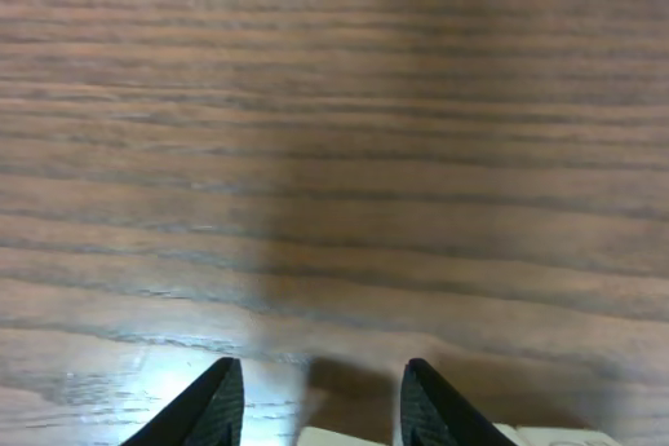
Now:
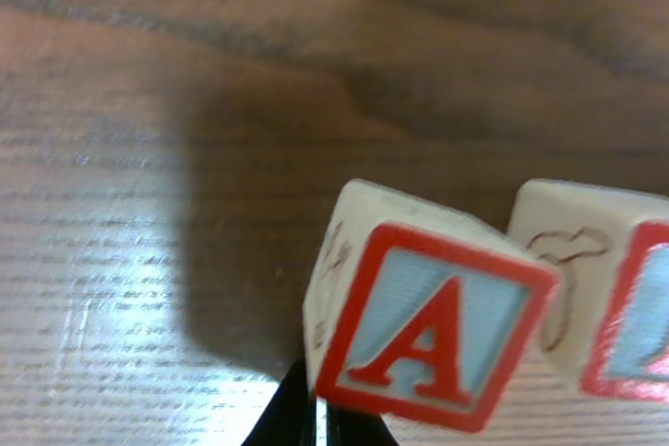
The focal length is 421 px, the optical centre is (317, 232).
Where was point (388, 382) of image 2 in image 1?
out of view
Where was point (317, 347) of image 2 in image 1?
out of view
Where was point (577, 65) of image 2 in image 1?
[444, 346]
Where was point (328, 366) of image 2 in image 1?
moved
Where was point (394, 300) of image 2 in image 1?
out of view
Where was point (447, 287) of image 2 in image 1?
out of view
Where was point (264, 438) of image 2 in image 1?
on the gripper
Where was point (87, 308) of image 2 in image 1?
out of view
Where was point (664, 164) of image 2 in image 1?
[519, 402]
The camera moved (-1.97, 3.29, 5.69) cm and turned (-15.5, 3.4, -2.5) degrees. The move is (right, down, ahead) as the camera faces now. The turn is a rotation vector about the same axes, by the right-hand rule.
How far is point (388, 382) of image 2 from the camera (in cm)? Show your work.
Match in image 1: out of view, so can't triangulate
Estimated depth ≈ 6.9 cm
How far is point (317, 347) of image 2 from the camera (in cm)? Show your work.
Match in image 1: out of view, so can't triangulate
Estimated depth ≈ 7.4 cm
